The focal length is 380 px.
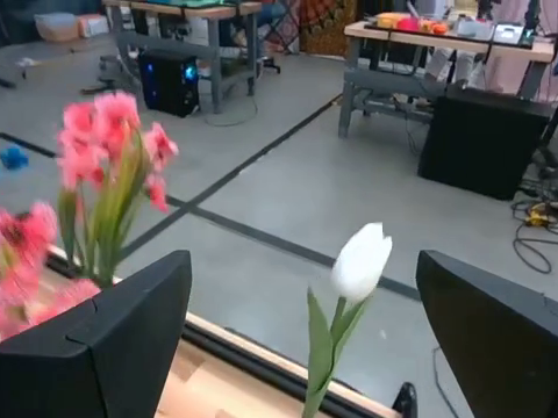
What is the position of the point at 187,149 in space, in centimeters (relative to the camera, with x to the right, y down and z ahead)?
(-68.9, -45.3, 284.2)

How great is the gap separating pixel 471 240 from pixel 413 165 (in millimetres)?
824

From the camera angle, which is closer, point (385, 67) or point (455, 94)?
point (455, 94)

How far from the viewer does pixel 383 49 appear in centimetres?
273.6

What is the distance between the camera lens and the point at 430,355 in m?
1.492

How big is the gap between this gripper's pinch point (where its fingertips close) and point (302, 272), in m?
1.750

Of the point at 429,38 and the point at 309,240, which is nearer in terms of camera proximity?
the point at 309,240

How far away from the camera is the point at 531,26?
2270mm

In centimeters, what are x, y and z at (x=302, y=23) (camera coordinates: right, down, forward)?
(31.7, -247.9, 499.7)

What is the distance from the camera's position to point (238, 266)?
185.9cm

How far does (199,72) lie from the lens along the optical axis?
3.362 metres

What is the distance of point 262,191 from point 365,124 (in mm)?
1374

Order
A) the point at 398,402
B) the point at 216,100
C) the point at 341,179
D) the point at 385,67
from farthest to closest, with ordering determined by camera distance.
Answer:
1. the point at 216,100
2. the point at 385,67
3. the point at 341,179
4. the point at 398,402

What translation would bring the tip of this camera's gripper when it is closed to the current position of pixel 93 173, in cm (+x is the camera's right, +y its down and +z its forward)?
(-15.8, -4.6, 19.0)

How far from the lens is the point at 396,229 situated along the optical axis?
213.6 cm

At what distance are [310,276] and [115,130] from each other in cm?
158.6

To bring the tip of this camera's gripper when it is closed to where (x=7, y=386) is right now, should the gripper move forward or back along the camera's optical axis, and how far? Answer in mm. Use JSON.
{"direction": "back", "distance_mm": 67}

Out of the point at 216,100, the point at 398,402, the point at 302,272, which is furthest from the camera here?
the point at 216,100

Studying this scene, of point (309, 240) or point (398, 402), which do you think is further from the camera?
point (309, 240)

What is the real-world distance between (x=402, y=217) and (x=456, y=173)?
0.564 metres

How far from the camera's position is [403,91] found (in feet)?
8.862

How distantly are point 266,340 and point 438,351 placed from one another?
68.9cm

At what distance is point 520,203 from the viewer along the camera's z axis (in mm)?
2366

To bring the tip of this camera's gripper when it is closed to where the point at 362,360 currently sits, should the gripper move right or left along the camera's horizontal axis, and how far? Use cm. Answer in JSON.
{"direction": "right", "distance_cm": 31.3}

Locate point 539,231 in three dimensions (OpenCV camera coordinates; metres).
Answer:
(1.492, 0.129, 2.144)

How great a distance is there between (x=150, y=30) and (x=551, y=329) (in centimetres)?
404.8

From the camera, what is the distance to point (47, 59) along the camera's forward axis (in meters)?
4.513
